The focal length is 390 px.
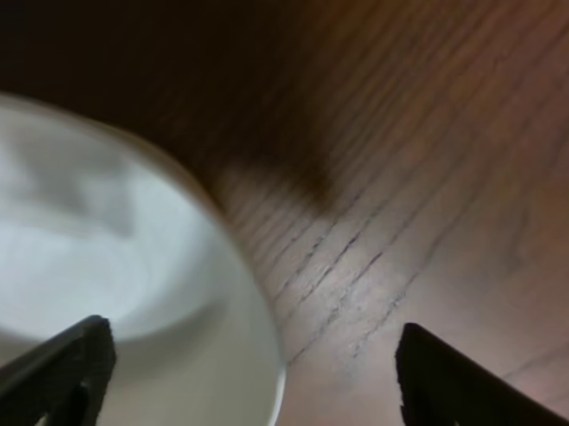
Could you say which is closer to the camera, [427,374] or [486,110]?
[427,374]

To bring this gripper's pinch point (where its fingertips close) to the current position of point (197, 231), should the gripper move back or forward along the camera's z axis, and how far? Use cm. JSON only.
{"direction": "forward", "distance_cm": 2.3}

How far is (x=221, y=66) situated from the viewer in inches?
4.04

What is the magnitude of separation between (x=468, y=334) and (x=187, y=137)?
0.405 ft

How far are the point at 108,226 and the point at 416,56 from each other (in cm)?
10.2

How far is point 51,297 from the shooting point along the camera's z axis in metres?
0.120

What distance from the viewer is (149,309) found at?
0.413ft

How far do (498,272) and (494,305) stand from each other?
0.014 metres

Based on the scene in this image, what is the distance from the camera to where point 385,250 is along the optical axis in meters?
0.131

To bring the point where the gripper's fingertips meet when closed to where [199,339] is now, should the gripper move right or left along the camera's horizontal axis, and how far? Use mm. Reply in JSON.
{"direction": "left", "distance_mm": 21}

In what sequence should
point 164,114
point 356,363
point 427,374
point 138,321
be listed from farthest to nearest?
point 356,363
point 138,321
point 164,114
point 427,374

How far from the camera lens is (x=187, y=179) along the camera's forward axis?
112 millimetres

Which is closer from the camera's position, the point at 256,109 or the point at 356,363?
the point at 256,109

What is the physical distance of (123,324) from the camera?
0.127 metres

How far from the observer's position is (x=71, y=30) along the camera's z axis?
0.094 meters

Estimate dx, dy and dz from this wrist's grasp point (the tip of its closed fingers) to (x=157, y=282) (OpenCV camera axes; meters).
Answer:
(-0.033, -0.012, 0.028)

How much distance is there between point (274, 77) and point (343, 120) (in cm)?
2.3

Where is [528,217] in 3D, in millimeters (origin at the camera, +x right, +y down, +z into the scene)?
(79, 1, 132)

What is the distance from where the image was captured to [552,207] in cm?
13.2

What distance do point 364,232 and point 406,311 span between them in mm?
37

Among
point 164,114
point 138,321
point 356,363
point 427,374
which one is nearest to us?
point 427,374

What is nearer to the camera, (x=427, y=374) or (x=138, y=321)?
(x=427, y=374)

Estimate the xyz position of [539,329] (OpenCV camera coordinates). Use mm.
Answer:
(95, 43, 151)

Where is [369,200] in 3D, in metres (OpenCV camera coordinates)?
(0.026, -0.004, 0.123)

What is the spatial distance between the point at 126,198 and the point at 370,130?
0.075 meters

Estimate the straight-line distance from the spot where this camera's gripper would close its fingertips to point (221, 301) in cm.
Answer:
3.6

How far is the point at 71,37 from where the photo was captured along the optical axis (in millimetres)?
95
